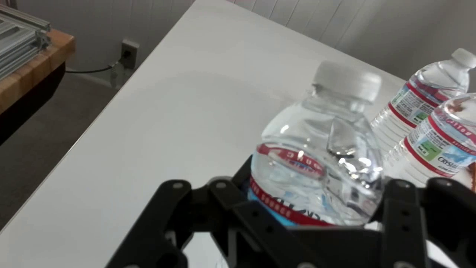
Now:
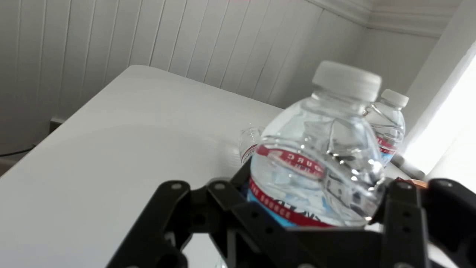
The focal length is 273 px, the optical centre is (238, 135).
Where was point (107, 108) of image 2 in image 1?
[176, 51]
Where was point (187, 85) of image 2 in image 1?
[253, 24]
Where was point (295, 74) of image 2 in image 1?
[377, 14]
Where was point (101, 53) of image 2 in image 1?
out of view
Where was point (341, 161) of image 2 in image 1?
moved
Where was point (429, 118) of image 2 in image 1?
out of view
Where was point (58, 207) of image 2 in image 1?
[137, 156]
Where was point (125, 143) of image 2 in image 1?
[191, 93]
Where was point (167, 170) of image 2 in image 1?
[228, 127]
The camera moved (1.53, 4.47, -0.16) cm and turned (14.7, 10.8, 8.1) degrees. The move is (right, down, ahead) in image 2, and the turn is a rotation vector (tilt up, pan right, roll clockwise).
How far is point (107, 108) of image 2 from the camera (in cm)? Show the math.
Same point in image 1: (176, 51)
Lens distortion: small
With the camera's turn undone = (176, 51) rotated by (-14.7, -10.8, -8.1) degrees = (116, 134)
Disparity in y = 134 - 108 = 26 px
Pixels from centre = 134 - 135 = -1 px
Depth = (focal length * move down - pixels from centre * move ahead) / disparity = (273 * 4.47 - (-1) * (-0.16)) / 26 = (1220.31 - 0.16) / 26 = 1220.15 / 26 = 46.9 cm
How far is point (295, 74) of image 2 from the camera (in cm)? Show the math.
Same point in image 1: (377, 14)
Lens distortion: small
With the camera's turn undone = (377, 14) rotated by (-14.7, -10.8, -8.1) degrees = (298, 84)
Disparity in y = 84 - 74 = 10 px
Pixels from centre = 84 - 135 = -51 px
Depth = (focal length * move down - pixels from centre * move ahead) / disparity = (273 * 4.47 - (-51) * (-0.16)) / 10 = (1220.31 - 8.16) / 10 = 1212.15 / 10 = 121.2 cm
